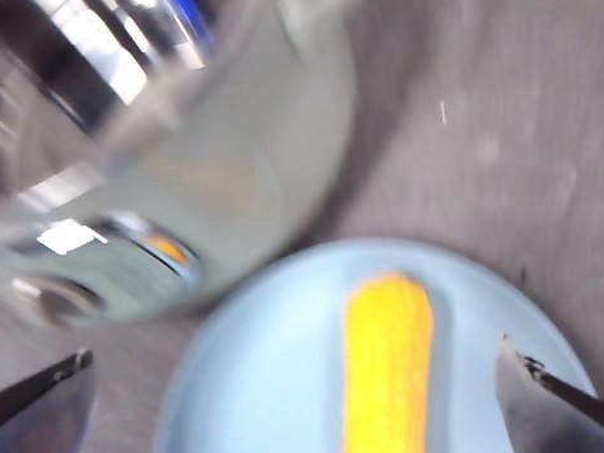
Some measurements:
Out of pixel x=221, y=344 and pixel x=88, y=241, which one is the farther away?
pixel x=221, y=344

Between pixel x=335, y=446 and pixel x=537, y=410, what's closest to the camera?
pixel x=537, y=410

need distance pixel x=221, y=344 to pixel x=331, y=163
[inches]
about 4.3 inches

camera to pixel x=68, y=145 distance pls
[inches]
about 14.0 inches

